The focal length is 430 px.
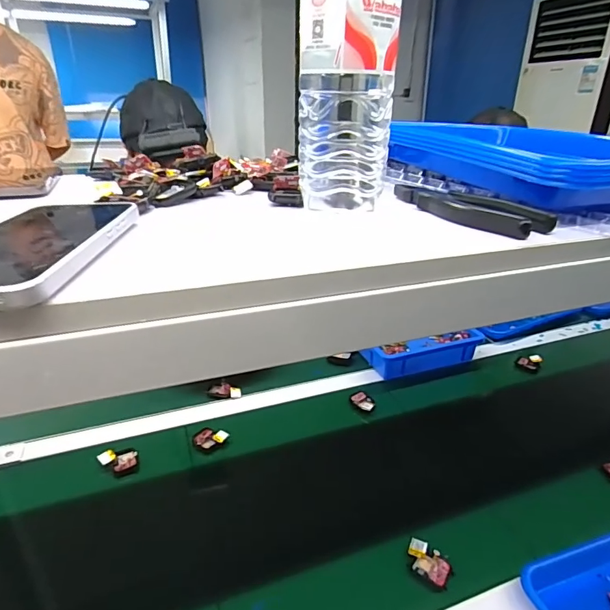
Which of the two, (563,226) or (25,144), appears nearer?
(563,226)

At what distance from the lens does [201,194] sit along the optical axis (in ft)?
1.36

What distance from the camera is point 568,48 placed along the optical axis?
6.326 ft

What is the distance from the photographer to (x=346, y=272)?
25.6 cm

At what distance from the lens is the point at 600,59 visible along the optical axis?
1788 mm

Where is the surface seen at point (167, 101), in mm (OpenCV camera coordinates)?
(-265, -393, 834)

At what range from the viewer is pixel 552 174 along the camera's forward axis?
1.104 feet

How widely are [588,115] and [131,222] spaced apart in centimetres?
212.4

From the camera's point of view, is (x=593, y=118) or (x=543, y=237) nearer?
(x=543, y=237)

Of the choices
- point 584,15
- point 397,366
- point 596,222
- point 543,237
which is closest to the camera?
point 543,237

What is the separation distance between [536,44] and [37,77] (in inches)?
82.70

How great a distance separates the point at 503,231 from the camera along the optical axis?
1.059ft

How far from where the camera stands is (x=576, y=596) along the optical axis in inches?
18.65

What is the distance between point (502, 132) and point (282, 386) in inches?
22.22

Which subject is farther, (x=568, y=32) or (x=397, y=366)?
(x=568, y=32)

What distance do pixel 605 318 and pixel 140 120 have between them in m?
1.18

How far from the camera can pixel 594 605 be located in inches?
18.59

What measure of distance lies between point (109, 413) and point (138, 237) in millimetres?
533

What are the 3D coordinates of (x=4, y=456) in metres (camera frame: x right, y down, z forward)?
(-0.454, 0.230, 0.654)

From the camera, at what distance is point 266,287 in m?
0.24

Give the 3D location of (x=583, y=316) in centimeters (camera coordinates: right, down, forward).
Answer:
(71.0, 2.9, 110.3)

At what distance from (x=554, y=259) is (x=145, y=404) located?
67.8cm

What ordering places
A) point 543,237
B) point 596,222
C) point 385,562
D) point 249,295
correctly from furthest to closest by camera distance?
point 385,562 → point 596,222 → point 543,237 → point 249,295
